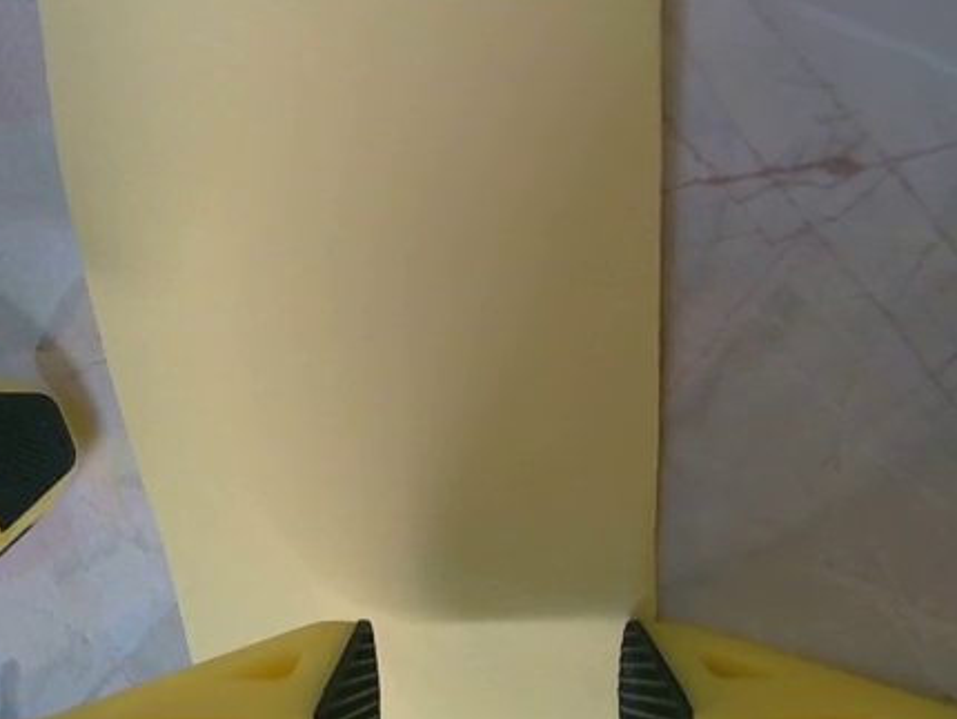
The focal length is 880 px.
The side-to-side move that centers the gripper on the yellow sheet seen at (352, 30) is fifteen millimetres left.
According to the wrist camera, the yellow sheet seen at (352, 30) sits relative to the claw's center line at sixty-one millimetres up.
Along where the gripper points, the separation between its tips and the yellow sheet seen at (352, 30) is twenty-three millimetres.
